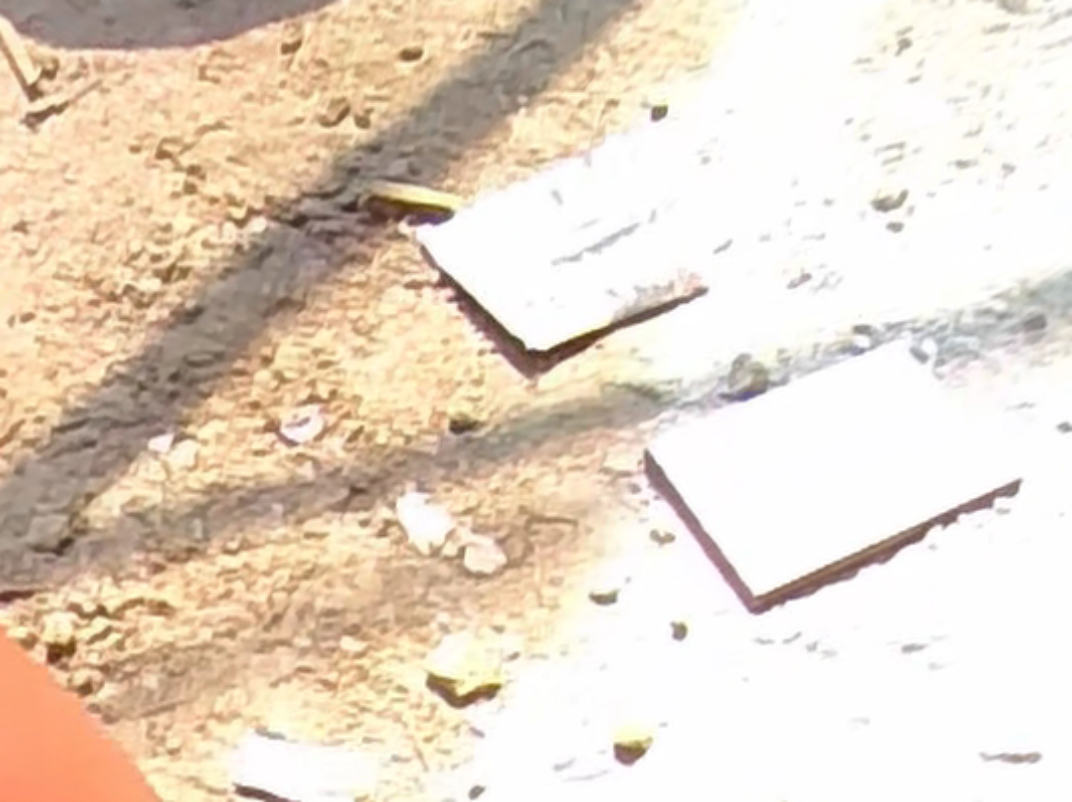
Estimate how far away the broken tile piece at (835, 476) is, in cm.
52.9
